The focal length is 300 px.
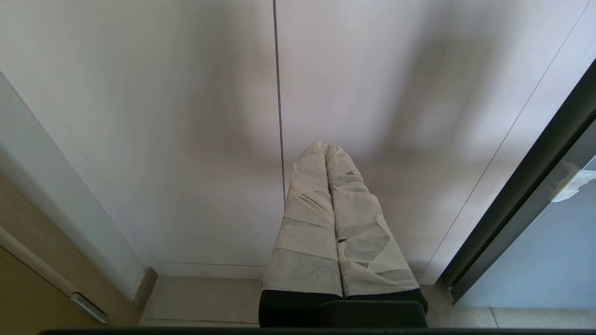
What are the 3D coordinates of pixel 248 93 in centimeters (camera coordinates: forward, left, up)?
(55.1, 9.2, 13.4)

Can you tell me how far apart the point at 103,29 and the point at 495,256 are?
1.008 meters

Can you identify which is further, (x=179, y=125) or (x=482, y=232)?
(x=482, y=232)

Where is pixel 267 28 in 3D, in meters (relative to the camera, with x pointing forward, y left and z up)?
(0.470, 0.050, 0.215)

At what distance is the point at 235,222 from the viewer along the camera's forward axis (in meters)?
0.834

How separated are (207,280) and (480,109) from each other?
99.2 centimetres

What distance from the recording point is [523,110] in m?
0.572

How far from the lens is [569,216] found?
0.668m

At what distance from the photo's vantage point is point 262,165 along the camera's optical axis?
0.680 metres

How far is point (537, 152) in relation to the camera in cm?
65.9

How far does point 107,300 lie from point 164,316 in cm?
27.5

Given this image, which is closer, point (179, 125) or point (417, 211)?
point (179, 125)

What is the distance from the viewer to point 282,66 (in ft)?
1.687

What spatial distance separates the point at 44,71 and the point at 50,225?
0.980 ft

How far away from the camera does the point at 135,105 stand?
0.565 m

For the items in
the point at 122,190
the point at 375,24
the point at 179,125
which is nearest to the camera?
the point at 375,24

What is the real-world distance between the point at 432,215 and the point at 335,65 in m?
0.511

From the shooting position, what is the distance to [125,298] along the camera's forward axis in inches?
34.77

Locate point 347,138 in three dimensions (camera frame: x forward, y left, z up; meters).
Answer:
(0.625, -0.098, 0.060)

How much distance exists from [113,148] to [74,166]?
11.9cm

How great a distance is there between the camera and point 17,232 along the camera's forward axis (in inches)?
20.91

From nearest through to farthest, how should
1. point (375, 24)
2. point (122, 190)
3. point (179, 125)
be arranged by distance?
1. point (375, 24)
2. point (179, 125)
3. point (122, 190)

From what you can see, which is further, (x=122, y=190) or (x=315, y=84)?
(x=122, y=190)
